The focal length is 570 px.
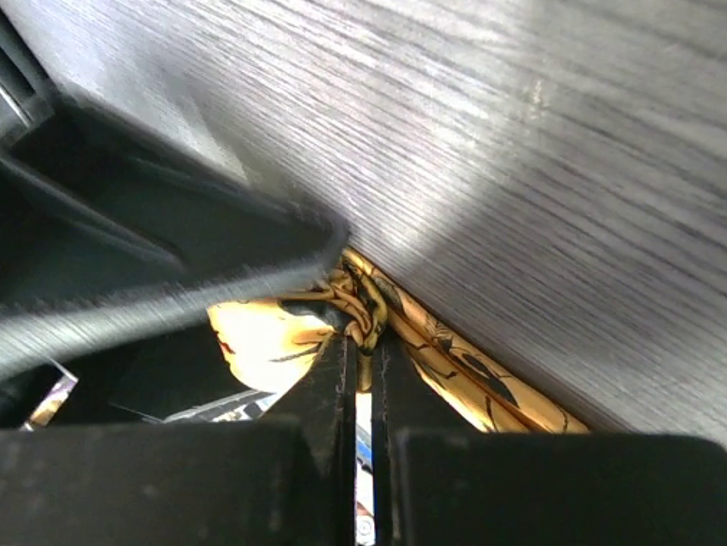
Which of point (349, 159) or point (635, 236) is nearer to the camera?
point (635, 236)

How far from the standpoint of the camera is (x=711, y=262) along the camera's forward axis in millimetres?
61

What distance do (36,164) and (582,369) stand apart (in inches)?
5.23

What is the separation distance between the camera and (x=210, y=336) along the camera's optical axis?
17.7cm

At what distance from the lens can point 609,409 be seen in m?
0.10

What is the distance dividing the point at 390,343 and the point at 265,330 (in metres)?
0.04

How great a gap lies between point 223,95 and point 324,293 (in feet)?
0.17

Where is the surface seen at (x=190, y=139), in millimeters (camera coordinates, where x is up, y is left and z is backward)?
(40, 52, -170)

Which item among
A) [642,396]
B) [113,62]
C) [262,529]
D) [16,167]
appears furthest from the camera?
[113,62]

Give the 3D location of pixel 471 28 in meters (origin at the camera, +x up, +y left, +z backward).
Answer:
(0.028, -0.012, -0.063)

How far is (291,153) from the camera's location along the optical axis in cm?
12.4

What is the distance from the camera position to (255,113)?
123 millimetres

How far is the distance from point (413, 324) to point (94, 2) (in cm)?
11.6

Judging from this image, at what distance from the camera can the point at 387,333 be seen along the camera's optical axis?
13.9 cm

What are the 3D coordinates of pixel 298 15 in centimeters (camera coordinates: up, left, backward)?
(3.9, 1.0, -8.5)

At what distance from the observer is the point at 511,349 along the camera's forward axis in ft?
0.37

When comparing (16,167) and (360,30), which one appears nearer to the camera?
(360,30)

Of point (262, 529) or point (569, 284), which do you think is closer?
point (262, 529)

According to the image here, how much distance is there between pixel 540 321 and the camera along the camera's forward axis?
98mm

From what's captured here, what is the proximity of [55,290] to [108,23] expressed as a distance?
7.3cm

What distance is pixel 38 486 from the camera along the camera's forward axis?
3.3 cm

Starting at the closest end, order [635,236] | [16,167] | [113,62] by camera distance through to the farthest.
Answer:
1. [635,236]
2. [16,167]
3. [113,62]

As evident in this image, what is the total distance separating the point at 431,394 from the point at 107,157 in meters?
0.11
